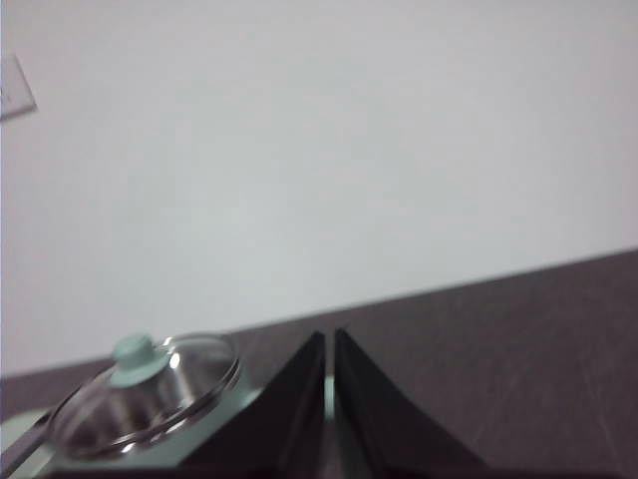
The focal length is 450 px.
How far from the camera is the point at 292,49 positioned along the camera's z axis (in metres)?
0.70

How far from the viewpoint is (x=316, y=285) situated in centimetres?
80.0

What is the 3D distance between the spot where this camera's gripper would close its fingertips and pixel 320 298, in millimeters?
686

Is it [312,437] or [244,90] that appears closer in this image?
[312,437]

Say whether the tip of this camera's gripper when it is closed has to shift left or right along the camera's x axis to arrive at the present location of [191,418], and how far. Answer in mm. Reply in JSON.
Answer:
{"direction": "left", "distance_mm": 98}

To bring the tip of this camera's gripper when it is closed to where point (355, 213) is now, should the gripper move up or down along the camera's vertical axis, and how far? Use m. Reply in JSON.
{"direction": "up", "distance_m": 0.072}

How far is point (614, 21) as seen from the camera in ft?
2.14

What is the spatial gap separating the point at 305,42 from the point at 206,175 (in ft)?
0.88

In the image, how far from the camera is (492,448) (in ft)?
1.34

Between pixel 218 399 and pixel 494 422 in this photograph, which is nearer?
pixel 218 399

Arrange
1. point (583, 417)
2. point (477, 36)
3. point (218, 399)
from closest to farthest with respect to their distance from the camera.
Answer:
1. point (218, 399)
2. point (583, 417)
3. point (477, 36)

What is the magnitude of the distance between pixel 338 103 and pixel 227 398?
1.670ft

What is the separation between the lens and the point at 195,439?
0.33 m

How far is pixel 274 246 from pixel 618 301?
518mm

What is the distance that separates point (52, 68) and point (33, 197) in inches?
8.99

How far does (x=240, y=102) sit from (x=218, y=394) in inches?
20.40

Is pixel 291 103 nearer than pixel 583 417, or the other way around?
pixel 583 417

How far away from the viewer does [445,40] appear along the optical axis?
682 millimetres

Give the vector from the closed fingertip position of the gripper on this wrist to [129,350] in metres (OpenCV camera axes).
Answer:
(-0.158, 0.060, 0.236)

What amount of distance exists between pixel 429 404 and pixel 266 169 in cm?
45.1

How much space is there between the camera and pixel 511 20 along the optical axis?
66.7cm

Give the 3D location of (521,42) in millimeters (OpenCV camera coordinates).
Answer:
(290, -291, 673)

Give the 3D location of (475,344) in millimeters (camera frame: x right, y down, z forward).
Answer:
(190, 138, 579)

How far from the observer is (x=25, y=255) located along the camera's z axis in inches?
33.11

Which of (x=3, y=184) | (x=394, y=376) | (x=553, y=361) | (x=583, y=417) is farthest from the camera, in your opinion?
(x=3, y=184)

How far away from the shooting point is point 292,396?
8.6cm

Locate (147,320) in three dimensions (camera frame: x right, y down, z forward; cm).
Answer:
(-34.0, 15.7, 85.2)
